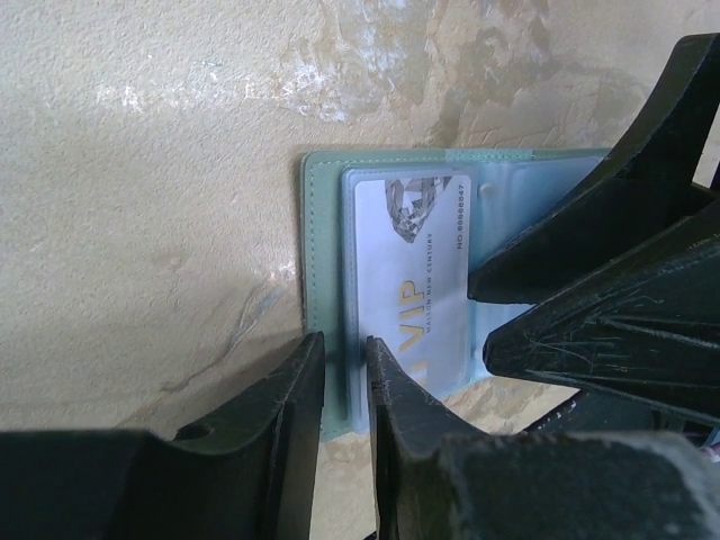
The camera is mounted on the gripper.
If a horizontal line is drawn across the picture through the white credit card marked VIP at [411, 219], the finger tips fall below it.
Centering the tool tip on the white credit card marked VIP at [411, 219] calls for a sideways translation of 2.4 centimeters to the right.
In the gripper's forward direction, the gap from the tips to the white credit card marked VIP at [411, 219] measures 3.6 centimeters.
